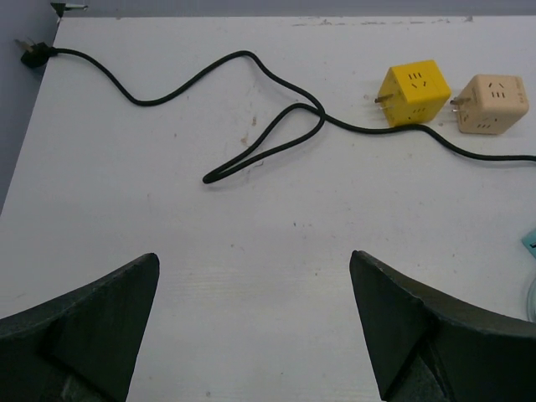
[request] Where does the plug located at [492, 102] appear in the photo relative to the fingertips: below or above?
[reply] Above
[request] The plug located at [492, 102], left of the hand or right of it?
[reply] Right
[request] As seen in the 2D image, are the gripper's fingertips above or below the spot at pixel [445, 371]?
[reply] Above
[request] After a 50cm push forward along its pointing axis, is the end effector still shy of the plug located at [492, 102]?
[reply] No
